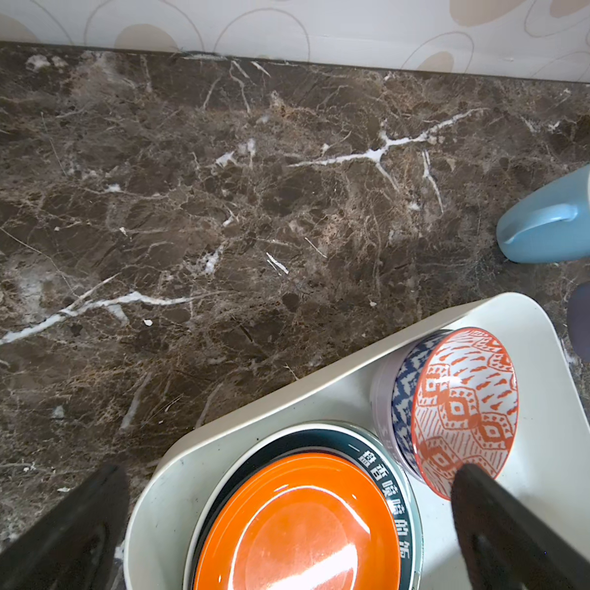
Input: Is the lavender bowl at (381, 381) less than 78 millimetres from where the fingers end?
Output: no
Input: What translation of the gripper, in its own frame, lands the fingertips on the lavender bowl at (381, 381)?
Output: right by 74 millimetres; down by 83 millimetres; forward by 138 millimetres
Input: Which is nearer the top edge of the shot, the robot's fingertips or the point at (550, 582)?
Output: the robot's fingertips
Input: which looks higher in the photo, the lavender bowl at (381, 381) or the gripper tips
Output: the lavender bowl at (381, 381)
